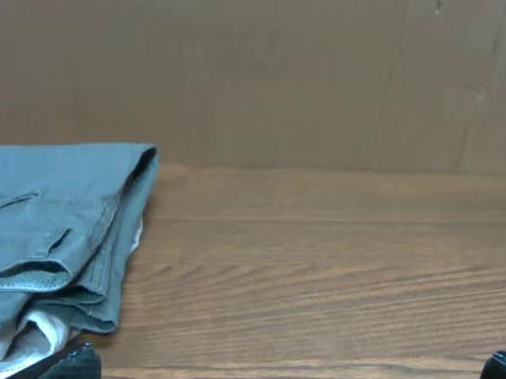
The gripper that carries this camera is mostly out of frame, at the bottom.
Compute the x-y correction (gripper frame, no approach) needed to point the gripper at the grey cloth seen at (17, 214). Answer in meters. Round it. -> left 0.21 m; down 0.05 m
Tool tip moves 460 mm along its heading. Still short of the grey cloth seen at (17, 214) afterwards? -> no
